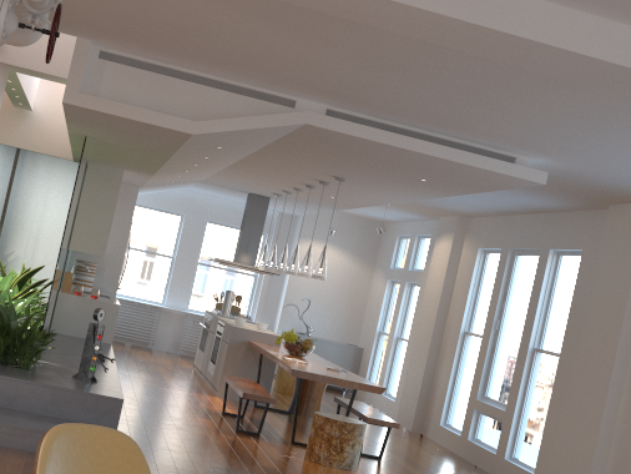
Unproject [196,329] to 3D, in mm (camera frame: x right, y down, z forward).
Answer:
(-1861, 1454, 17261)

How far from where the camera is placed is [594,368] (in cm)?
919

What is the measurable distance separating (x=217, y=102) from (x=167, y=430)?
3097 mm

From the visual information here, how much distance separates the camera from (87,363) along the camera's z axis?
8440mm

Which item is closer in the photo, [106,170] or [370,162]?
[370,162]

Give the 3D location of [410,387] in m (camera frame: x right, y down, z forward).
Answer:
(1.20, 1.89, 13.84)

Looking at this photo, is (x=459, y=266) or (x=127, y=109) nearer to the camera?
(x=127, y=109)

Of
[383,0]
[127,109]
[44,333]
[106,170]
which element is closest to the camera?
[383,0]

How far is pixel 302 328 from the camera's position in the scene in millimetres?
17159

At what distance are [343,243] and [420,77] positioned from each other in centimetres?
1113

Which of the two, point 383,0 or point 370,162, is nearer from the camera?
point 383,0

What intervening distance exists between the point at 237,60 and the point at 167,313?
10.8 m

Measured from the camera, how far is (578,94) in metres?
5.74

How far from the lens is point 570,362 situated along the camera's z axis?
391 inches

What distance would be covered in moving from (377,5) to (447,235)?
9.37 metres

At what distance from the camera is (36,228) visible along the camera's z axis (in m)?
12.6

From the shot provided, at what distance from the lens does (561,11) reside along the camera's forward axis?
464 centimetres

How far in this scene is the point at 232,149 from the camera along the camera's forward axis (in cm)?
930

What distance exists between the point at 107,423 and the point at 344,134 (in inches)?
104

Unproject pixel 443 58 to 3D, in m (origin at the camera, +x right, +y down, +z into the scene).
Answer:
(0.65, -0.90, 5.62)

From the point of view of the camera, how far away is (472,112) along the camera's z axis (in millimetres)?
6877

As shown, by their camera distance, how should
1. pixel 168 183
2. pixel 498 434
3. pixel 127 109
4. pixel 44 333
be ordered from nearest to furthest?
pixel 127 109 < pixel 44 333 < pixel 498 434 < pixel 168 183

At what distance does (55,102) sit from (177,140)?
5.00 m
